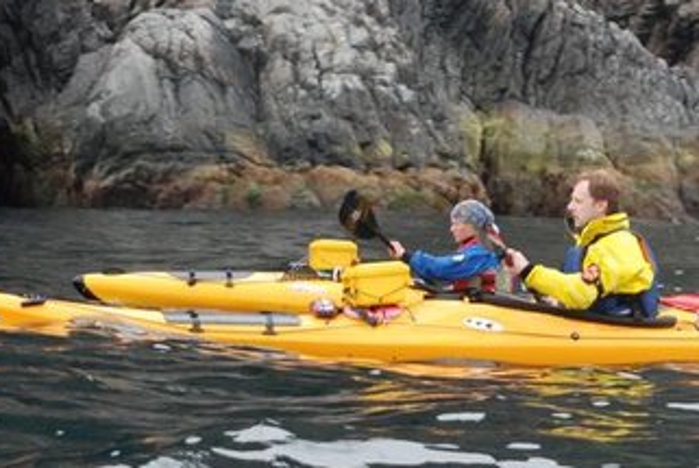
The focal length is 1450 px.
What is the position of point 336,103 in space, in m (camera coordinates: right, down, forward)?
(-0.31, -3.23, 36.01)

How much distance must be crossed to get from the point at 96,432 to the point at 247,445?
0.84 metres

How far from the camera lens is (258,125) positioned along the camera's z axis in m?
35.2

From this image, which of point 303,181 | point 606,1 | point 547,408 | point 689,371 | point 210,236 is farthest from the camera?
point 606,1

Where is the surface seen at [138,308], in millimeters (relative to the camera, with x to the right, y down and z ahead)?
(-1872, 660, 13023)

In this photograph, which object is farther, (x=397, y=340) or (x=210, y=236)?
(x=210, y=236)

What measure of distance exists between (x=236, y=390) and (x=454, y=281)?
344 cm

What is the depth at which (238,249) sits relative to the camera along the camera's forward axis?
70.5 ft

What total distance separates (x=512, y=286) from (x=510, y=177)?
1142 inches

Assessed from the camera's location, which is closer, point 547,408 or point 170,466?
point 170,466

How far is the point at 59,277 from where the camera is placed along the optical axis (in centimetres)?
1629

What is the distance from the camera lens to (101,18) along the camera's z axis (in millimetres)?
36047

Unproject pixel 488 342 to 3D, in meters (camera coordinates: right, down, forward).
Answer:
(1.11, 0.86, 11.47)

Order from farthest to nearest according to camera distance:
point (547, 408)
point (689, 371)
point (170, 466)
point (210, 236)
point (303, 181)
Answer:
point (303, 181) > point (210, 236) > point (689, 371) > point (547, 408) > point (170, 466)

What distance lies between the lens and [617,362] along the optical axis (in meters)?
11.6

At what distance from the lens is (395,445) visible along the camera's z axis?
7.89 meters

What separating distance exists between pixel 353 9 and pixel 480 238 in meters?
27.3

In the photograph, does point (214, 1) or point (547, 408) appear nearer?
point (547, 408)

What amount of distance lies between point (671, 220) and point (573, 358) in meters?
30.1

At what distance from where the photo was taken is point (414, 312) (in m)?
11.9

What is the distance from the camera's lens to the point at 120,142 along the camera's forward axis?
3340cm

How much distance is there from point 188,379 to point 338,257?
396cm

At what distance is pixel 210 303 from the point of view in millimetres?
13587
